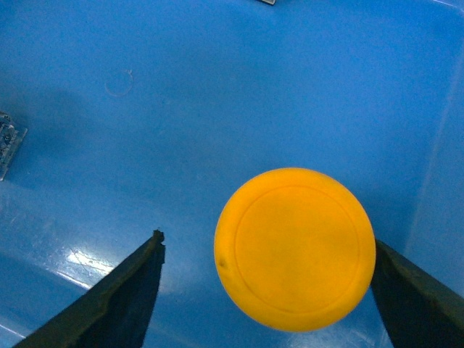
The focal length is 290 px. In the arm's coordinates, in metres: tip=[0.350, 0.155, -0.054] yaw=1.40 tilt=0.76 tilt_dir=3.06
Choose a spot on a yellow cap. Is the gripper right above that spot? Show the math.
Yellow cap: at (295, 249)
Spot straight below the gripper: (262, 246)
Error right in the image ≈ 0.008 m
Error up in the image ≈ -0.001 m
Image right, in the arm's axes = (cos(yaw), sin(yaw)) = (cos(1.40), sin(1.40)) = (0.170, 0.985)
Image up, in the arm's axes = (-sin(yaw), cos(yaw)) = (-0.985, 0.170)
Move = error right × image right + error up × image up = 0.008 × (0.170, 0.985) + (-0.001) × (-0.985, 0.170) = (0.002, 0.008) m
New position = tip + move = (0.350, 0.155) + (0.002, 0.008) = (0.352, 0.163) m
Distance to move = √(0.002² + 0.008²) = 0.008 m
Lined up (within 0.02 m)? 0.008 < 0.02, so yes
